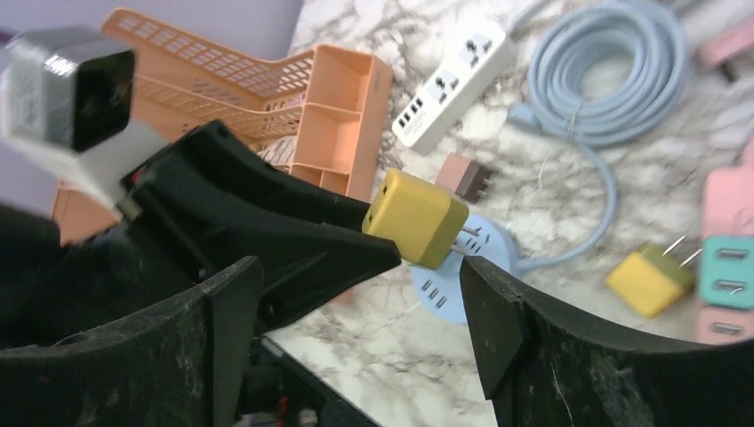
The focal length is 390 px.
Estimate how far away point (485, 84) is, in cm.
42.2
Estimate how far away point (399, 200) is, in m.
0.192
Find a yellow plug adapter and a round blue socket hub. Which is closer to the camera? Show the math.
Yellow plug adapter: at (417, 215), depth ≈ 19.5 cm
Round blue socket hub: at (491, 245), depth ≈ 35.7 cm
Depths: 19.5 < 35.7
Closer to the camera: yellow plug adapter
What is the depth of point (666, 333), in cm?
28.5
